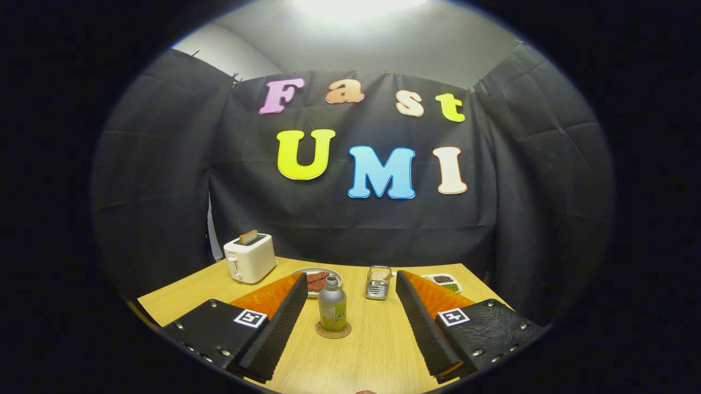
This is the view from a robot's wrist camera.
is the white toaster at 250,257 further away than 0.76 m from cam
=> no
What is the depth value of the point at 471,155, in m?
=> 0.796 m
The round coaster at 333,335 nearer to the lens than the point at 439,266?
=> yes
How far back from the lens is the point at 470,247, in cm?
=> 74.6 cm
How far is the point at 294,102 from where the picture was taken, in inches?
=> 36.0 in
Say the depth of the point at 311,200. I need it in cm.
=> 87.4 cm
